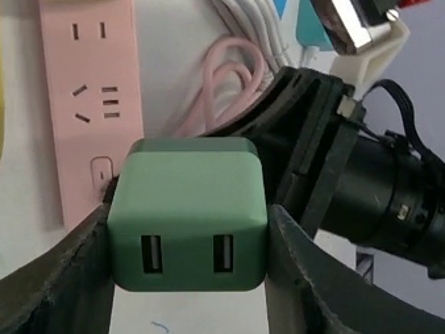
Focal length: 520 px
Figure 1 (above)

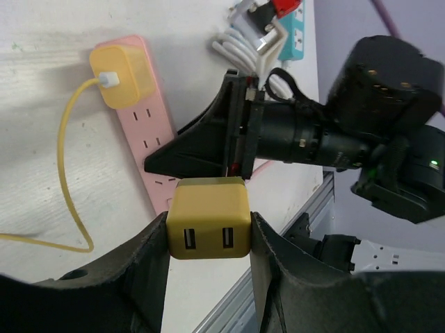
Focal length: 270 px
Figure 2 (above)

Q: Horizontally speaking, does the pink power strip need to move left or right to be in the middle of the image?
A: Right
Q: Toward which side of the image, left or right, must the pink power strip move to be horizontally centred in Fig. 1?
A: Right
